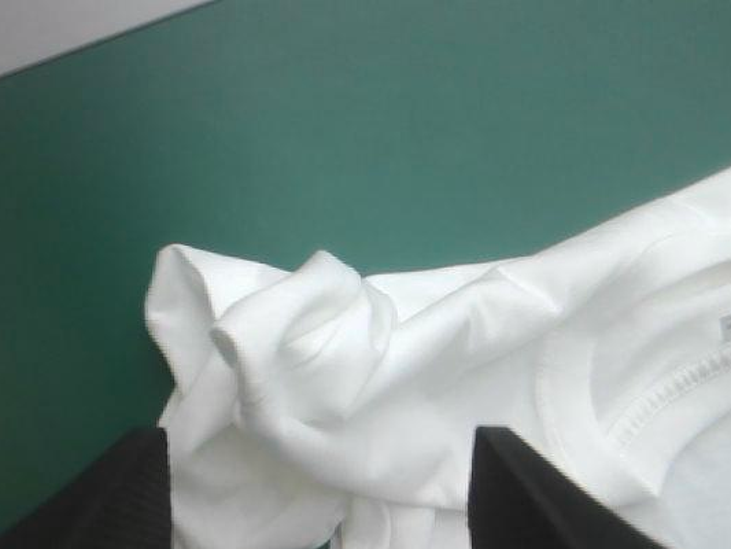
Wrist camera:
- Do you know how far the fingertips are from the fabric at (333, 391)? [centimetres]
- Something like 12.0 centimetres.
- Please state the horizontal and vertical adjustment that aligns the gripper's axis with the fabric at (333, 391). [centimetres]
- The gripper should go 0.5 centimetres to the right and 4.5 centimetres down.
